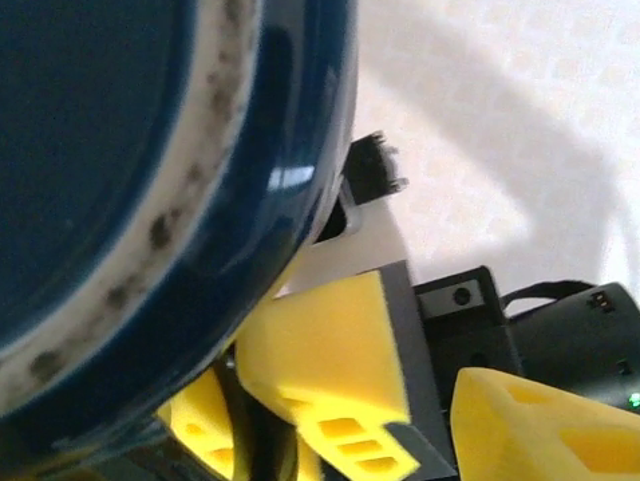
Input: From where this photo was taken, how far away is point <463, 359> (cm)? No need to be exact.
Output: 16 centimeters
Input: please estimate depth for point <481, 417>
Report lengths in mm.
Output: 84 millimeters
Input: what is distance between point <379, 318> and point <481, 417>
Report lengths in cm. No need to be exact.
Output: 4 centimeters
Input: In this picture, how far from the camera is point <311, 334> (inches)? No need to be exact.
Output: 4 inches
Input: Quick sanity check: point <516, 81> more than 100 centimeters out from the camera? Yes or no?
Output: no
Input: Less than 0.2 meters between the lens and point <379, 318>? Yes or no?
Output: yes
